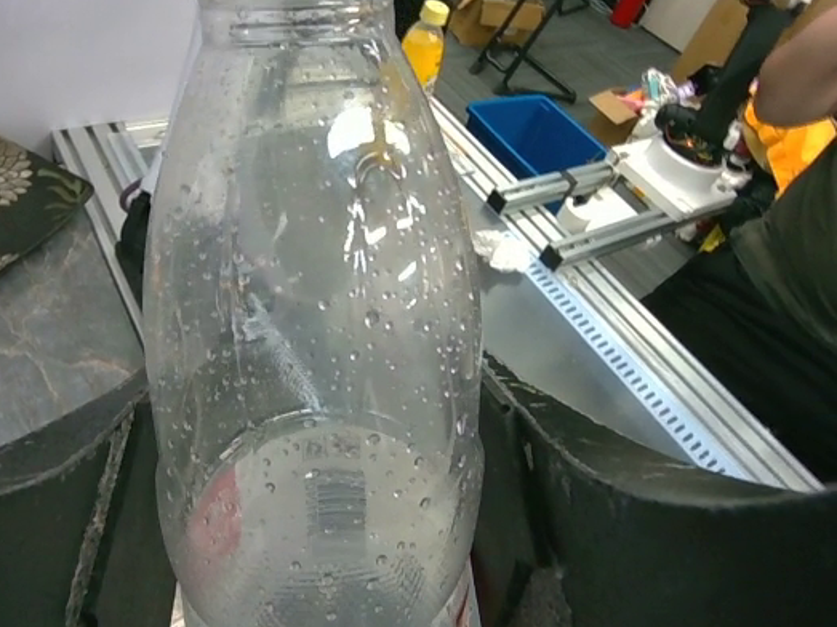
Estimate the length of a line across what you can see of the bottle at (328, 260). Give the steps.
Physical size ≈ 4.9 cm
Edge pixels: (145, 262), (472, 259)
Size in pixels = √((472 − 145)² + (262 − 259)²) = 327 px
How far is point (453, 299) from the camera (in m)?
0.092
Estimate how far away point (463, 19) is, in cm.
300.9
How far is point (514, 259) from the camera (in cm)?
78.6
